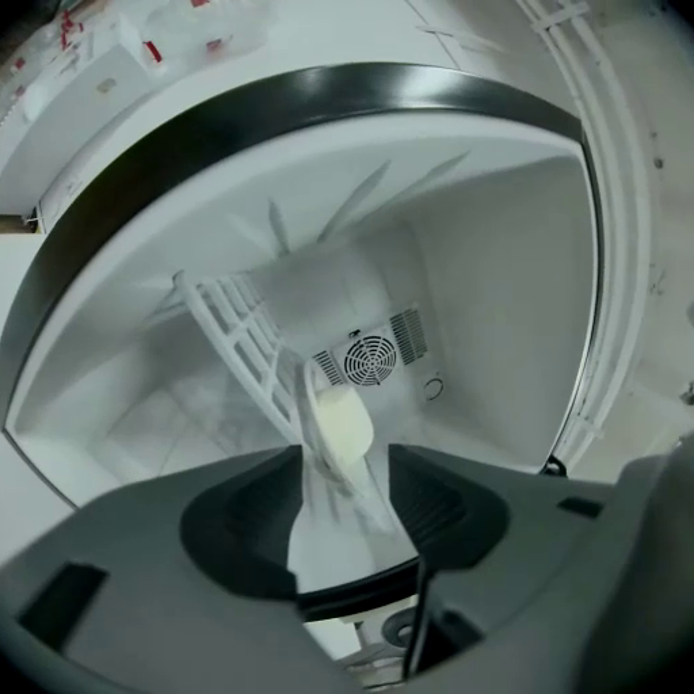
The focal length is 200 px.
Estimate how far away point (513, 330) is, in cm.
18.9
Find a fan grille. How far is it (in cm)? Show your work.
Pixel: (370, 359)
Endpoints: (344, 361), (395, 361)
Apparent size = 395 - 344 = 51 px
Actual size ≈ 7.8 cm
Distance from the camera = focal length · actual size / apparent size = 200 · 7.8 / 51 = 30.6 cm
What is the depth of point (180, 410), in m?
0.205
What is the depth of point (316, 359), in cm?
27.9
